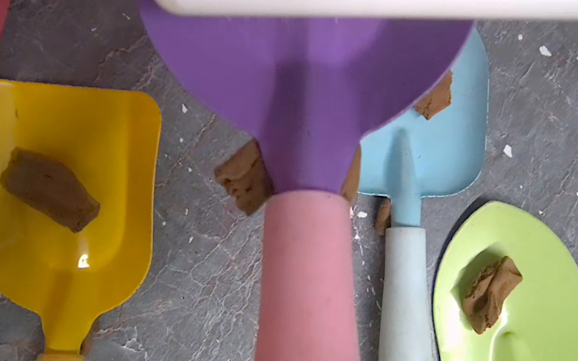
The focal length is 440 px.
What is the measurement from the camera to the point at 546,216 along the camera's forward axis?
8.53 inches

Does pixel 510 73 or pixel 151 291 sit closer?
pixel 151 291

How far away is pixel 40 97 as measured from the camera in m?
0.19

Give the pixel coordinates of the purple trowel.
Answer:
[306,89]

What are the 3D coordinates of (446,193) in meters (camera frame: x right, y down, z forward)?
(0.075, 0.007, 0.207)

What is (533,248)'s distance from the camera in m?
0.21

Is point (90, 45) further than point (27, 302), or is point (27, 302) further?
point (90, 45)

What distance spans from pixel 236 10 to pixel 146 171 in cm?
12.5

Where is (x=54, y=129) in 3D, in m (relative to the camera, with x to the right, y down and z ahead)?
(-0.095, -0.018, 0.188)

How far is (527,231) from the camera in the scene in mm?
208

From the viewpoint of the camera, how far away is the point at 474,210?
21.2 cm

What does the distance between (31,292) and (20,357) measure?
0.03 metres

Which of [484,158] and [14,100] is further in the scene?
[484,158]

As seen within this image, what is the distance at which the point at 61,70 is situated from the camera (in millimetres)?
196

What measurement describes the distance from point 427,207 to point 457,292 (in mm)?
41

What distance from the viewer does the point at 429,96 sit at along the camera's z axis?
205mm

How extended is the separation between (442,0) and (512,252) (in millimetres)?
171

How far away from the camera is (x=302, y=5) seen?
7.6 centimetres
